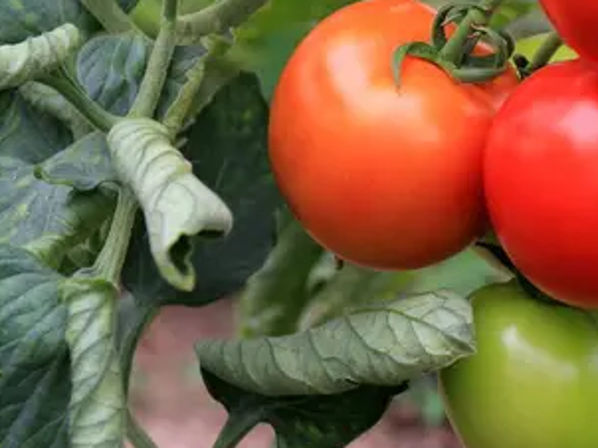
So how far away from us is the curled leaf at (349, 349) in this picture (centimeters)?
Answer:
51.8 cm.
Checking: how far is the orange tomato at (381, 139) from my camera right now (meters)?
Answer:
0.502 m.
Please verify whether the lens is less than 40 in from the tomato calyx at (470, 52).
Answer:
Yes.
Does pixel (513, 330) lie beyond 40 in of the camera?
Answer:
No.
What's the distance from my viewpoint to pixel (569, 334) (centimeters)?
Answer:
53.4 cm.
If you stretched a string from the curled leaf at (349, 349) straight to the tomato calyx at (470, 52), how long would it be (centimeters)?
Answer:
8.2 cm.
